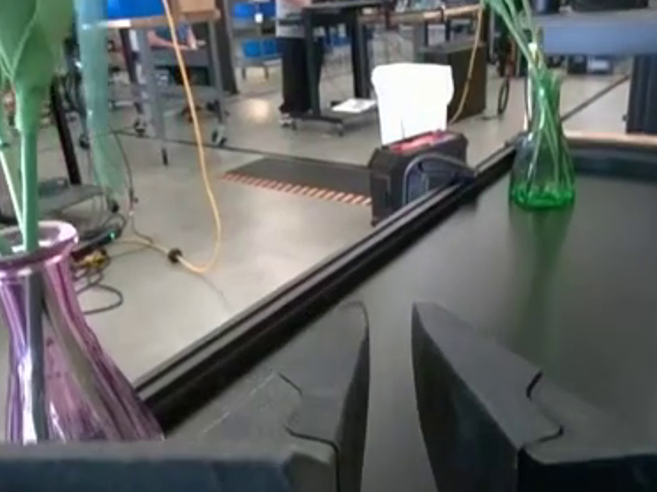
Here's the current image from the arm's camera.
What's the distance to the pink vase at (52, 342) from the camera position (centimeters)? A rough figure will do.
19
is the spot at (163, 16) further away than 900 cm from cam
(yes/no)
No.
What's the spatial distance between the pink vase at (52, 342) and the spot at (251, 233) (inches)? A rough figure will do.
100
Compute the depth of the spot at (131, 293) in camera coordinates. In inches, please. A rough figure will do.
89
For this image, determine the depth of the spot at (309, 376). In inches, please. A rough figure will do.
3
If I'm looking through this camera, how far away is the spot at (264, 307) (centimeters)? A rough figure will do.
40
